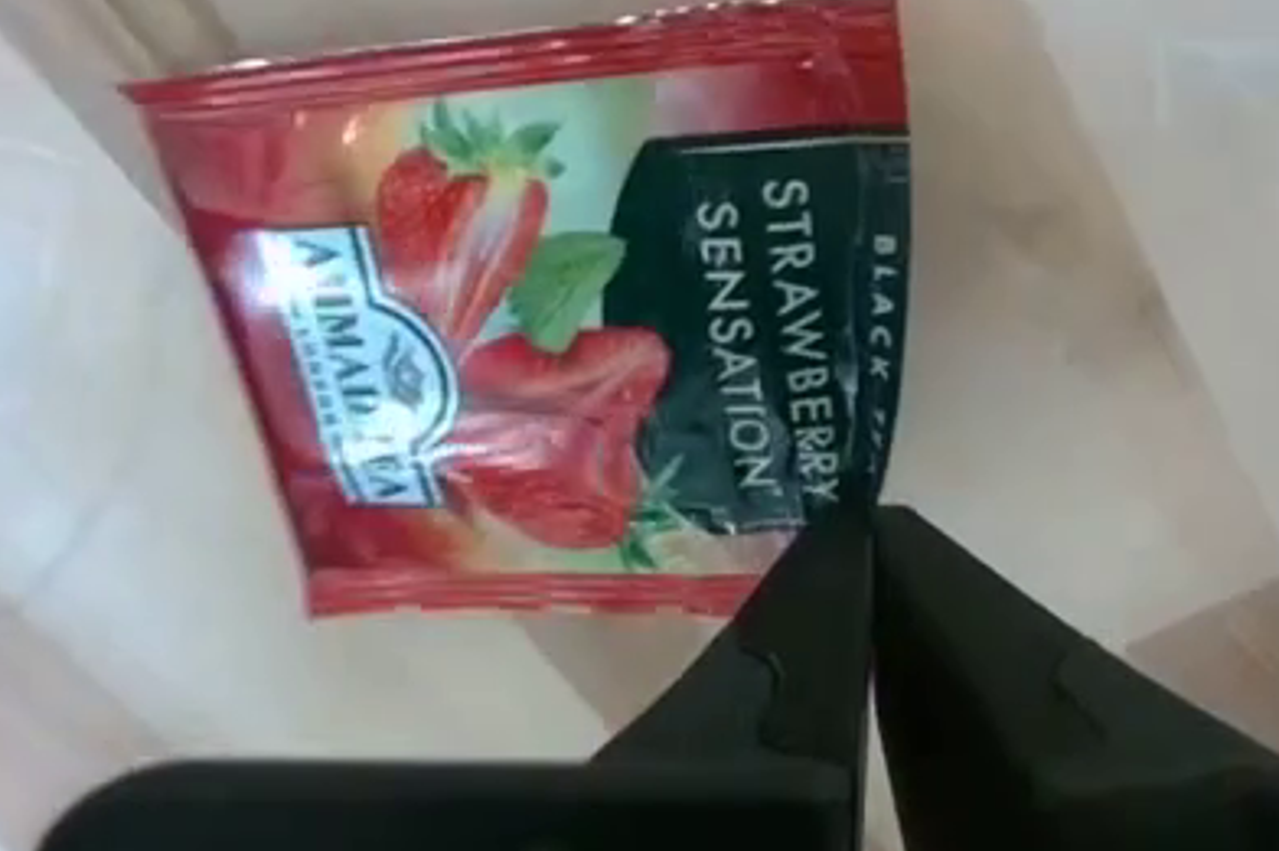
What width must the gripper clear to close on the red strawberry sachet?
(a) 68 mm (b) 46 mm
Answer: a
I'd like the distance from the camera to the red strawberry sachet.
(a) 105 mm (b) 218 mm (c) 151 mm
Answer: a
